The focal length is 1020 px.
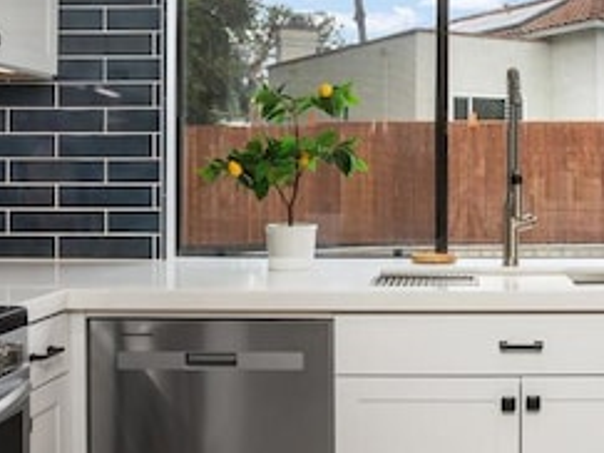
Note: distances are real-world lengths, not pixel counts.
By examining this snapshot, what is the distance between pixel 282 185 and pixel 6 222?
873mm

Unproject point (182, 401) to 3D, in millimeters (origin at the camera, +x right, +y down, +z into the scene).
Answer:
(-270, 408, 2499)

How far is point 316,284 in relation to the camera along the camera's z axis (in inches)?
99.0

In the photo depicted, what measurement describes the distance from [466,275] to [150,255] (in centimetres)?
96

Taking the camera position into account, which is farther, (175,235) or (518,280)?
(175,235)

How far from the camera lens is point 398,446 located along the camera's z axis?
95.6 inches

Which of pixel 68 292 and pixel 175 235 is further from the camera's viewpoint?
pixel 175 235

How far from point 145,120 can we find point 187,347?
92 cm

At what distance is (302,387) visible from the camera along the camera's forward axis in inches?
96.4

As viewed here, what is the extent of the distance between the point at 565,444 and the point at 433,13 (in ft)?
4.66

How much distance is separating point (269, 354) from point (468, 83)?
1173 mm

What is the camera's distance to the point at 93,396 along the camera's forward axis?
8.32 feet

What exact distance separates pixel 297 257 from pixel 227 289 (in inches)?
16.2

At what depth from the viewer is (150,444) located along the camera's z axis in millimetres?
2520

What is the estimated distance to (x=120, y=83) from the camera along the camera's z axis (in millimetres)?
3163

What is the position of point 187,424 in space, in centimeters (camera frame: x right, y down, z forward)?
(-26, 46, 250)

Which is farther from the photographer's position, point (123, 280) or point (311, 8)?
point (311, 8)

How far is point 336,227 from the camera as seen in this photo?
3199 mm

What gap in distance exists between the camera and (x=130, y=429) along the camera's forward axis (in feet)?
8.29

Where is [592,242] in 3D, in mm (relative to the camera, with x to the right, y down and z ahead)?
(901, 53, 3090)

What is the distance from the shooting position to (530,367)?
7.75 feet
